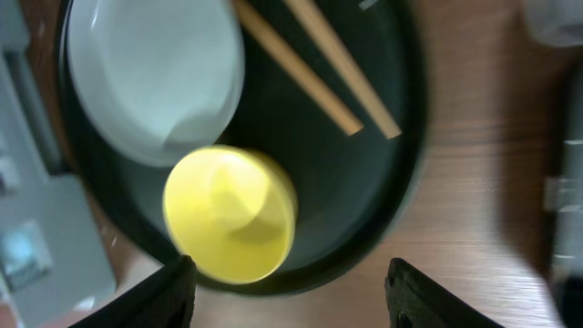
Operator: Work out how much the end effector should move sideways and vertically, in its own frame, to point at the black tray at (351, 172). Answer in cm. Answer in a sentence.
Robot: Aligning the claw with the black tray at (351, 172) in the gripper's frame takes 5.1 centimeters to the right and 3.9 centimeters down.
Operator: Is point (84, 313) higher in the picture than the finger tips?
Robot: No.
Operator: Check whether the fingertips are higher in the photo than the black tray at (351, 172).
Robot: No.
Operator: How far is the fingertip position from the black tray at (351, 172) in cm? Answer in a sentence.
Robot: Measured at the fingertips, my distance to the black tray at (351, 172) is 16.4 centimeters.
